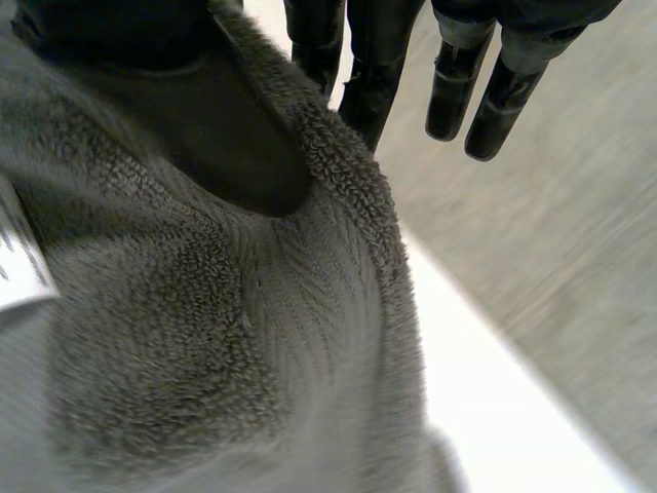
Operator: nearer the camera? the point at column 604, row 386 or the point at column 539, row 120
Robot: The point at column 604, row 386.
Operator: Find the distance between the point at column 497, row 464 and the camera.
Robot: 406 mm.
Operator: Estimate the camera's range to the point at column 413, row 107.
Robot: 810 mm.
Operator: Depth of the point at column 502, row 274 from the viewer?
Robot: 644 mm.
